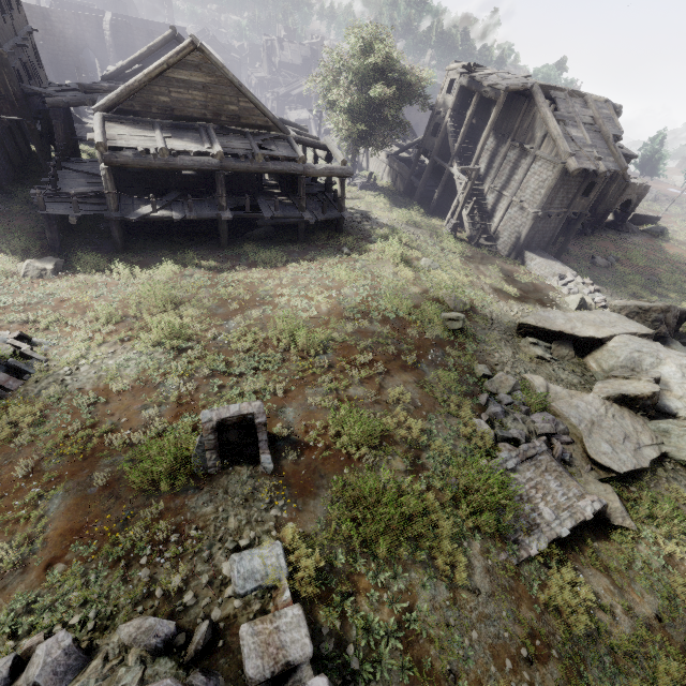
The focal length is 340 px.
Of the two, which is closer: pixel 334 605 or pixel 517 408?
pixel 334 605

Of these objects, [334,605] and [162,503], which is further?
[162,503]

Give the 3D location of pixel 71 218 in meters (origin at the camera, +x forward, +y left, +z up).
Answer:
(14.11, 11.18, 5.14)

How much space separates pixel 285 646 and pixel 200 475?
3.64 meters

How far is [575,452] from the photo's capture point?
10.2 m

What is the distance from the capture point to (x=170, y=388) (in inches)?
375

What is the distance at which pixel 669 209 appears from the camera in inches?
2159

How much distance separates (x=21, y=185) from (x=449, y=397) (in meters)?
25.2

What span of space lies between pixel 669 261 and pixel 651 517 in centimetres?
3425

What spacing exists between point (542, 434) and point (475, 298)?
8.65 m

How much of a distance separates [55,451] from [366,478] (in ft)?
22.9

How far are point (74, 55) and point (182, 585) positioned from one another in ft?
192

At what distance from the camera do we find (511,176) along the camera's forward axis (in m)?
23.9

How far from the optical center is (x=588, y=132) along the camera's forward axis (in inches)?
872

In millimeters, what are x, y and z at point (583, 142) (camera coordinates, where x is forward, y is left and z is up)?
(21531, -15106, 12616)

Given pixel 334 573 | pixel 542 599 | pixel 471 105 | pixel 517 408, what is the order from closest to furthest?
pixel 334 573 < pixel 542 599 < pixel 517 408 < pixel 471 105

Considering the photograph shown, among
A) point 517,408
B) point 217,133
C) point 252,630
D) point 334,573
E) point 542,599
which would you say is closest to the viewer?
point 252,630

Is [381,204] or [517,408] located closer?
[517,408]

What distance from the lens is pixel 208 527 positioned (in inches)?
251

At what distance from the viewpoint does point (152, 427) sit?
8203 mm

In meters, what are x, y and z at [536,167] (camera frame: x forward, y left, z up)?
(22.22, -12.53, 11.35)

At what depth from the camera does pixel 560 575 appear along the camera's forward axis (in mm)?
6969

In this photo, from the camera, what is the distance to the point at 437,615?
589cm
